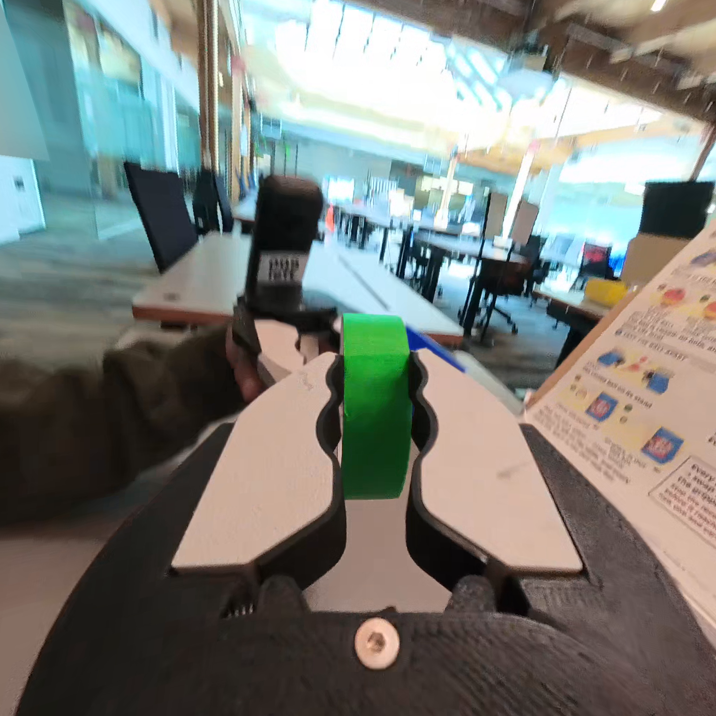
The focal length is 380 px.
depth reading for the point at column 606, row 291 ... 81.5 in.
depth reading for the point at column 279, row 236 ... 11.2 in.
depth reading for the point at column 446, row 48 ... 205.8 in.
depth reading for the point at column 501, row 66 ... 199.1 in.
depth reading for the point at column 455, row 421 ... 3.6 in.
